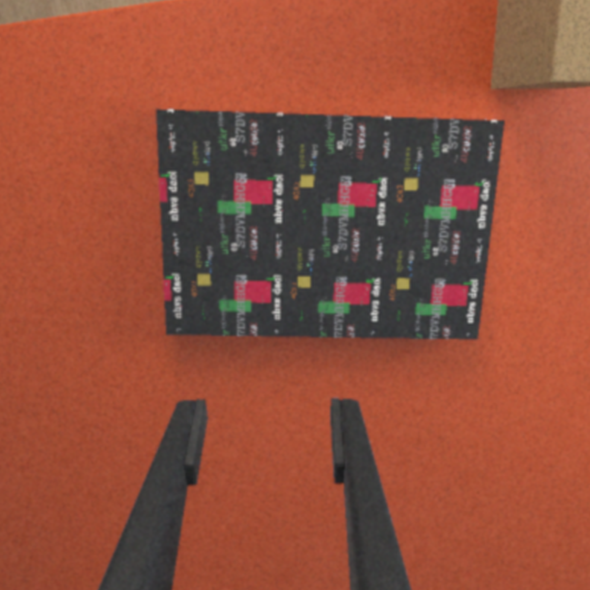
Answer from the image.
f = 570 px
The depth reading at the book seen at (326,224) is 39.2 cm.
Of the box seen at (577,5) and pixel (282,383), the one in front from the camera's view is the box seen at (577,5).
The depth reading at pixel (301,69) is 38.2 cm.
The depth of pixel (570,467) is 47.9 cm.
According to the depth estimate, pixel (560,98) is 38.8 cm from the camera.
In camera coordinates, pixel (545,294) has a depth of 43.2 cm.
